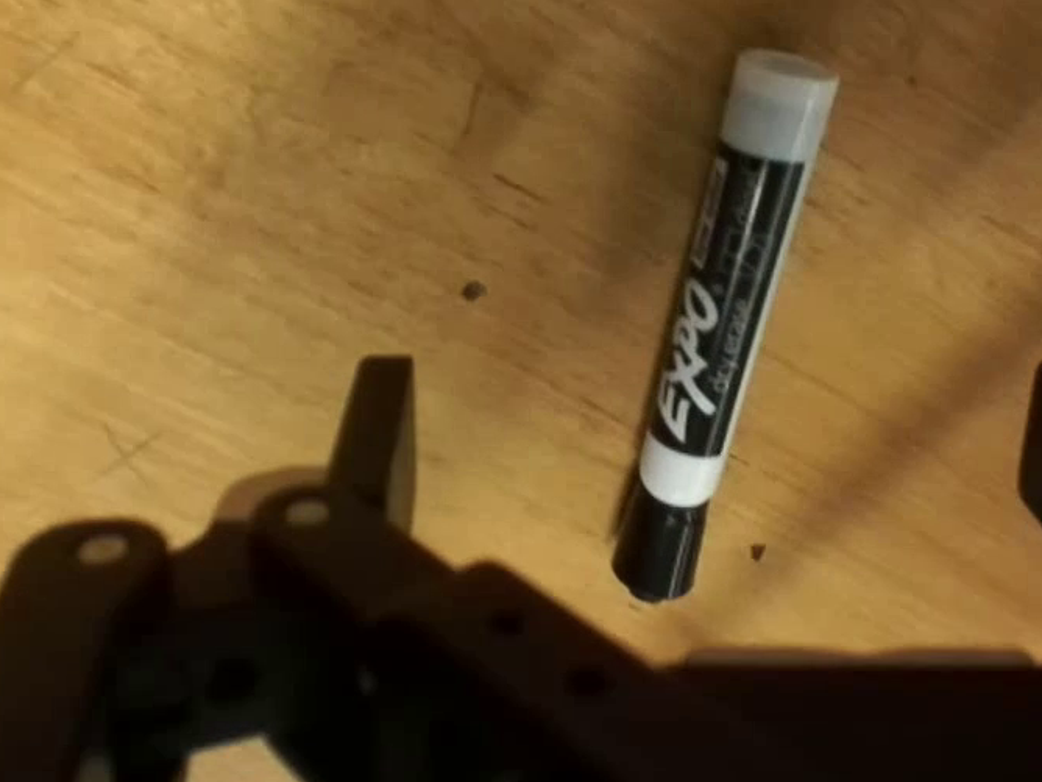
The true width of the marker at column 719, row 330 is 18 millimetres.
The distance from the camera to the marker at column 719, row 330 is 210 millimetres.
